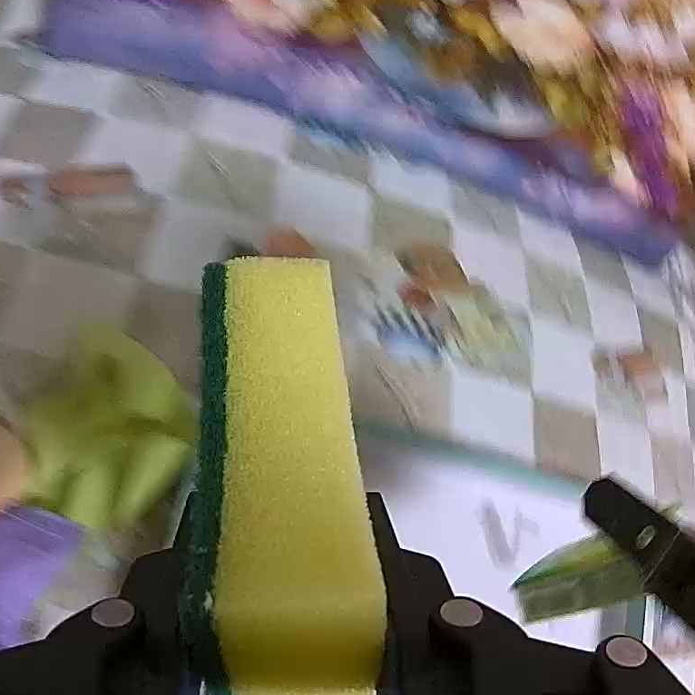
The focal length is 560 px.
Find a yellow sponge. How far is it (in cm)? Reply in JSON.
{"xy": [283, 609], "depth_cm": 7.5}
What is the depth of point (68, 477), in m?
0.251
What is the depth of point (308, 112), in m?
0.393
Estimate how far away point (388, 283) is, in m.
0.355
